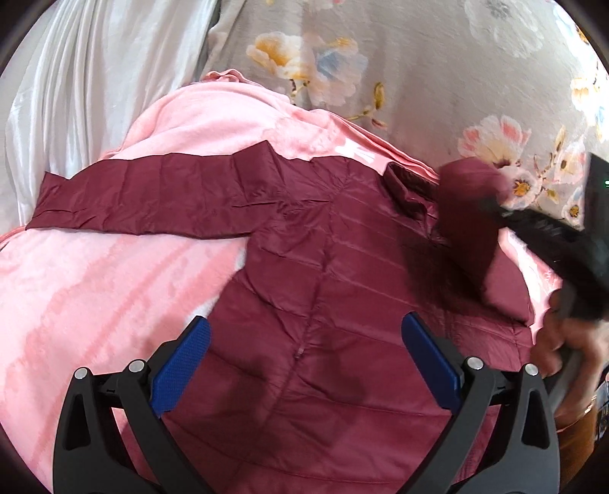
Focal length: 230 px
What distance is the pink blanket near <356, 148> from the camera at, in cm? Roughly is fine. Around 52 cm.
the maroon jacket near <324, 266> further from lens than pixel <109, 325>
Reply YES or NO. YES.
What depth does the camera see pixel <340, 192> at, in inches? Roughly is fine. Somewhere near 14 in.
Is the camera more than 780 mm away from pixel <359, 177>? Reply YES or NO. NO.
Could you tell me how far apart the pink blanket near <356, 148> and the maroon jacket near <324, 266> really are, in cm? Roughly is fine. Roughly 39 cm.
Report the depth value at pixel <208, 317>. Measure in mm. The camera is 169 mm from pixel <208, 317>.
